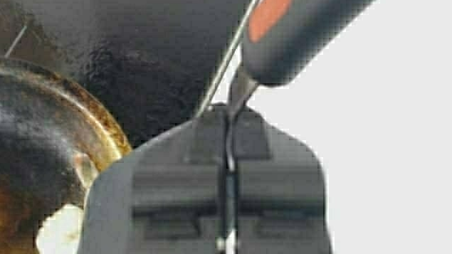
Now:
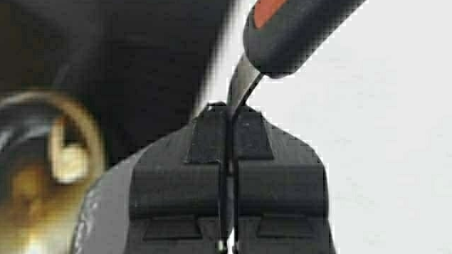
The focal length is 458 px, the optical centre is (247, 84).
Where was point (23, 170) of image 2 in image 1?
out of view
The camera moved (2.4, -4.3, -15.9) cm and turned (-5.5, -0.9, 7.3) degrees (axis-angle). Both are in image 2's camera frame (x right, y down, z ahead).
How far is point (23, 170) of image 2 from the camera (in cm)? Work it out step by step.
Match in image 1: out of view, so can't triangulate
Estimated depth ≈ 45.0 cm
